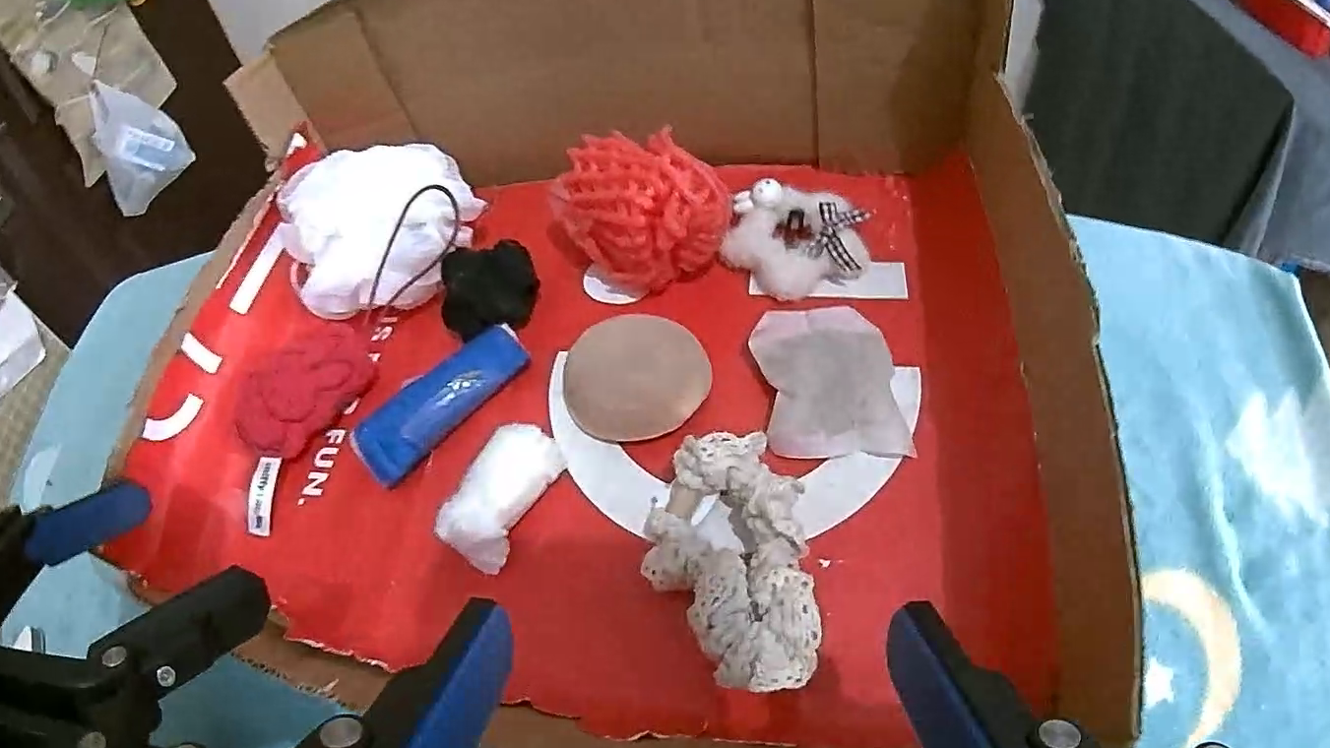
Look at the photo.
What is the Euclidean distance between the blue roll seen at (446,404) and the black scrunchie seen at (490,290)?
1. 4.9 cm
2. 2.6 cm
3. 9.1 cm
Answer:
1
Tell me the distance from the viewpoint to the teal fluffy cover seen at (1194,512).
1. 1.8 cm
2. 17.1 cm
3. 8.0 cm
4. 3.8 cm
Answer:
2
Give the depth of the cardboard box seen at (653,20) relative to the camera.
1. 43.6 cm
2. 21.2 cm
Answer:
2
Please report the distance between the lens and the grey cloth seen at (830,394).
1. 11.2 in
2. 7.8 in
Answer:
2
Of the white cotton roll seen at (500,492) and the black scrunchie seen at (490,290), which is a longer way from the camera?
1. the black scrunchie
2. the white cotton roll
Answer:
1
